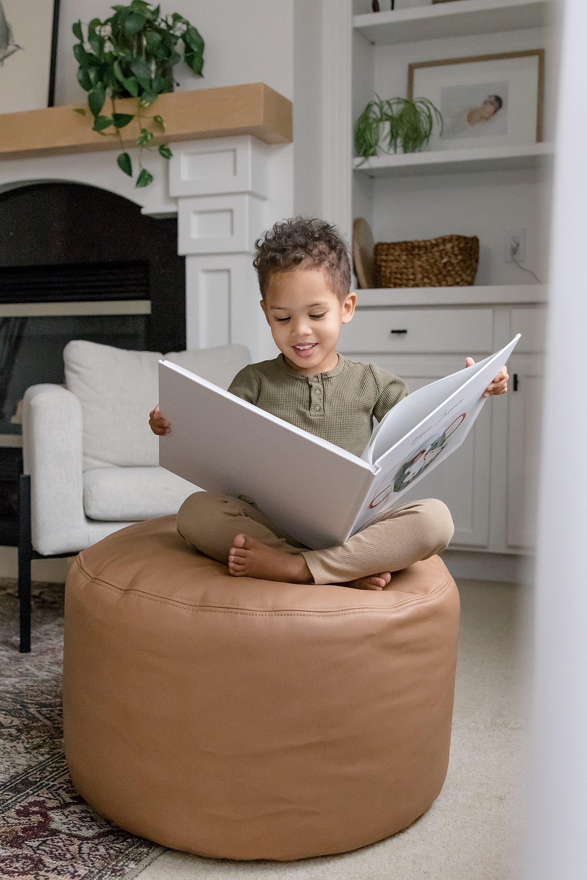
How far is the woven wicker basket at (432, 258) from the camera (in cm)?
259.4
